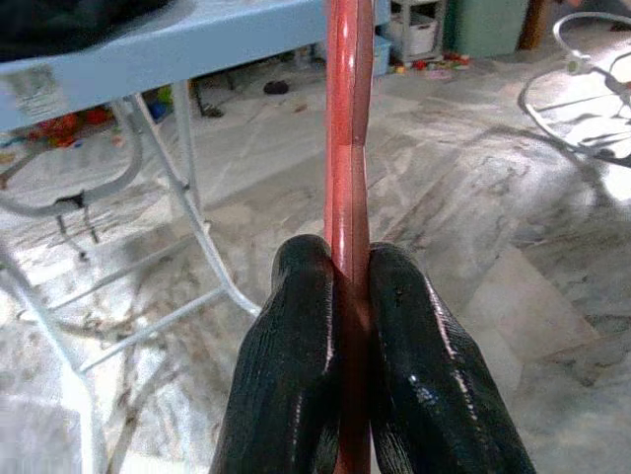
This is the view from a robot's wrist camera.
measured depth of the spot at pixel (561, 237):
112.3 centimetres
deeper object, the spot at pixel (580, 457) vs the spot at pixel (137, 327):
the spot at pixel (137, 327)
sensor-to-spot at pixel (71, 262) distance:
116.2 centimetres
3D distance between the spot at pixel (175, 271) and the spot at pixel (71, 262):
33.2 centimetres
the spot at pixel (175, 271) depth value:
110.8 centimetres
camera range to the spot at pixel (512, 192):
129.6 centimetres
the spot at pixel (357, 176) camera depth:
9.4 centimetres
